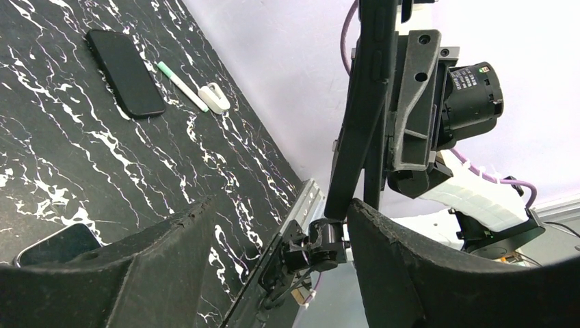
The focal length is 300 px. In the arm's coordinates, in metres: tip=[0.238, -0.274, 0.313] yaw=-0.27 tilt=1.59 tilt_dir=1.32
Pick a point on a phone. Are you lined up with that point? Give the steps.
Phone: at (122, 65)
Where the gripper would land if lowered straight down: (46, 307)
Gap right in the image ≈ -0.067 m (measured in the arm's xy plane; from this camera angle, the point appears right of the landing spot)
Gap up in the image ≈ 0.347 m
Image right, in the arm's axes = (cos(yaw), sin(yaw)) = (cos(-0.27), sin(-0.27)) = (0.964, -0.267)
Image up, in the arm's axes = (-sin(yaw), cos(yaw)) = (0.267, 0.964)
Move = gap right × image right + gap up × image up = -0.067 × (0.964, -0.267) + 0.347 × (0.267, 0.964) = (0.028, 0.352) m
Goal = tip + move = (0.238, -0.274) + (0.028, 0.352) = (0.266, 0.078) m
Distance to move = √(0.028² + 0.352²) = 0.353 m
Lined up (within 0.02 m)? 0.353 ≥ 0.02, so no
